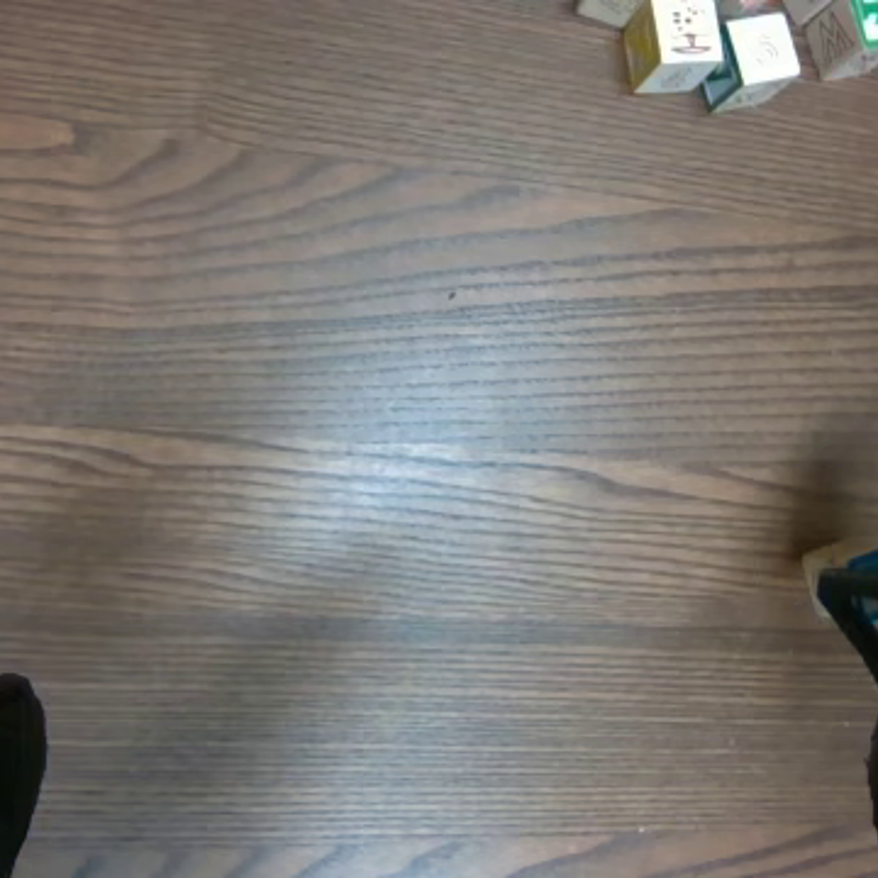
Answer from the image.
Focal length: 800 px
Operator: After a quarter turn clockwise, is the cube at x=849, y=40 above or below the whitish block at x=681, y=62?
[a] below [b] above
Robot: a
Operator: If this image is rotated 90 degrees clockwise, would the whitish block at x=681, y=62 end up below or above the gripper?
[a] above [b] below
Robot: b
